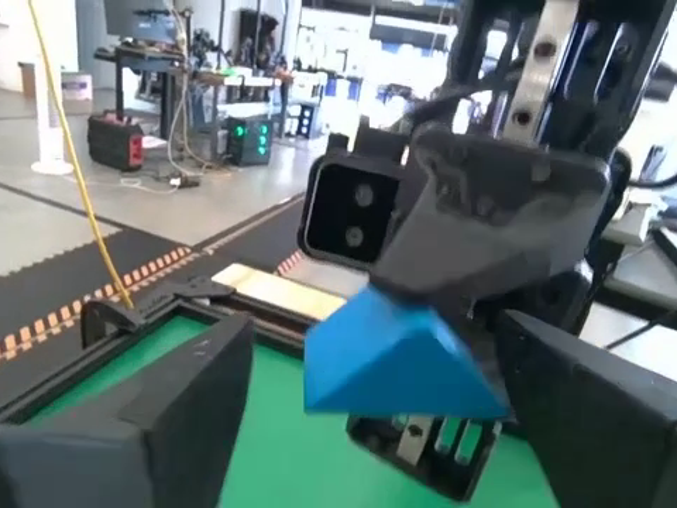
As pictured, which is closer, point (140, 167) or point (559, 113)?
point (559, 113)

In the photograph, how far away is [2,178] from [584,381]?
4.102m

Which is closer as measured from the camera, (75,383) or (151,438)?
(151,438)

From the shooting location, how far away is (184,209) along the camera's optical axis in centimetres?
341.1

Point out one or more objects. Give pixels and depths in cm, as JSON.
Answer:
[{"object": "blue block", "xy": [392, 361], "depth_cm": 8.5}]

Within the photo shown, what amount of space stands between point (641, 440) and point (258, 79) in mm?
5119

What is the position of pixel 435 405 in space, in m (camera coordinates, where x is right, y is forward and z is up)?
(0.019, 0.090, -0.030)

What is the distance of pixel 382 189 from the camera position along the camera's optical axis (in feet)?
0.632

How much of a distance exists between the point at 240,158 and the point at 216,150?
0.284 m

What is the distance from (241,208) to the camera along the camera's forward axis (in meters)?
3.653

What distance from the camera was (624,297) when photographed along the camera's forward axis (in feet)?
2.515

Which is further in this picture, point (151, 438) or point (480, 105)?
point (480, 105)

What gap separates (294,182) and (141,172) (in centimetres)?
142.4

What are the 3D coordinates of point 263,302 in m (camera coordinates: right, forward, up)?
(-0.103, 0.617, -0.066)

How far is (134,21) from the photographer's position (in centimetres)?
385.3

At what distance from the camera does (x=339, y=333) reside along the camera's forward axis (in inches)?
3.93

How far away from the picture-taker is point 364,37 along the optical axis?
15.746 ft

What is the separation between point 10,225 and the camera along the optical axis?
2.666m
